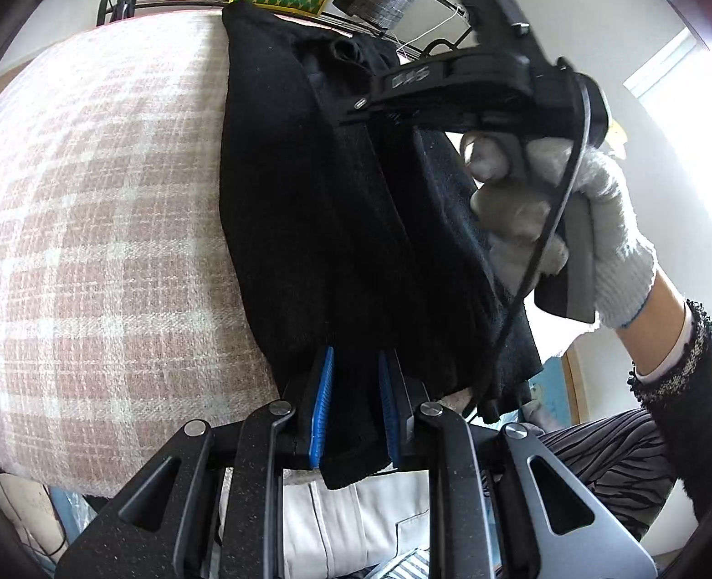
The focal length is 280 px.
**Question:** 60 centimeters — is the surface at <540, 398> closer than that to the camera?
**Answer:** no

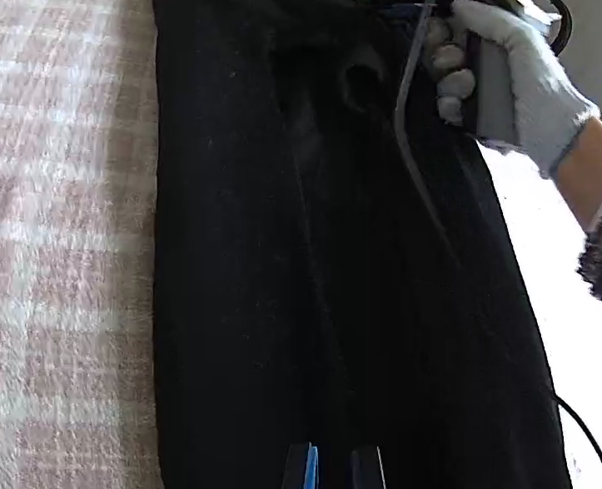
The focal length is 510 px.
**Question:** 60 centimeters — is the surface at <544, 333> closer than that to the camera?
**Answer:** yes

